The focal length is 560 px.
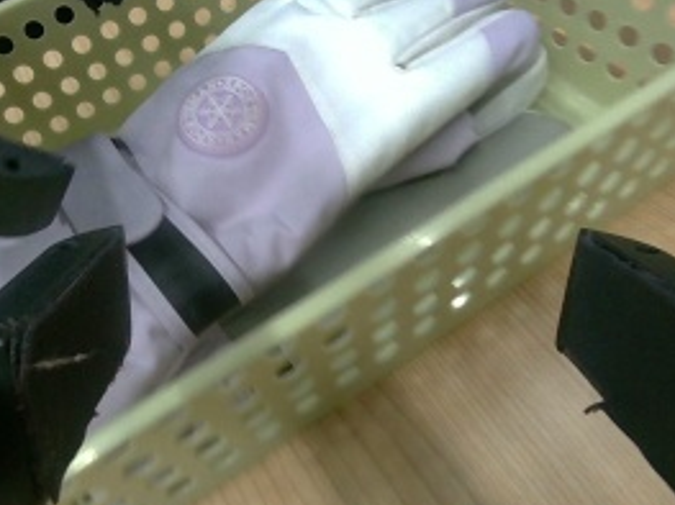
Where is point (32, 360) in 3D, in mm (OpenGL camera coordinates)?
(-34, -12, -60)

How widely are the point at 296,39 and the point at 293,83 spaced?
0.067ft

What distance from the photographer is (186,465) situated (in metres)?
0.150

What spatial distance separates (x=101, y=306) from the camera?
0.259ft

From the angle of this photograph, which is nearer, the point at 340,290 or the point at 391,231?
the point at 340,290

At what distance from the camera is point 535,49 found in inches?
8.23

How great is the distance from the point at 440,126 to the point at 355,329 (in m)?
0.087

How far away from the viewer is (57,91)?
255mm

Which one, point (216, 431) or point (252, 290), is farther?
point (252, 290)

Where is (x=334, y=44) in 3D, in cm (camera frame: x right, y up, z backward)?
(-0.1, 7.3, -19.3)

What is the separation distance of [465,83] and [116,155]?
0.121m

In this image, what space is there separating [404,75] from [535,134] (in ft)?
0.282

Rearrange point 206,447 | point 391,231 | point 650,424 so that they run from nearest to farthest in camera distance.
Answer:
point 650,424, point 206,447, point 391,231

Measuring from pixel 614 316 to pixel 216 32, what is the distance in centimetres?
25.6

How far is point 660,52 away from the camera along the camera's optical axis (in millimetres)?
216

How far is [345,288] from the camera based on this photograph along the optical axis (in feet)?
0.414

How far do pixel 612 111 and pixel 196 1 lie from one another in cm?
20.6

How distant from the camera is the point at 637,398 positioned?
0.082m

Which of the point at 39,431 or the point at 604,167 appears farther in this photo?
the point at 604,167

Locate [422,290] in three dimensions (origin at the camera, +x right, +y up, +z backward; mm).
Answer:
(23, -11, -158)

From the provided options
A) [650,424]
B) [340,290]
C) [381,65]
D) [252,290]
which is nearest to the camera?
[650,424]

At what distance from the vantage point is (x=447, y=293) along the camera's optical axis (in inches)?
6.75

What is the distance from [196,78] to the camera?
18.8 cm
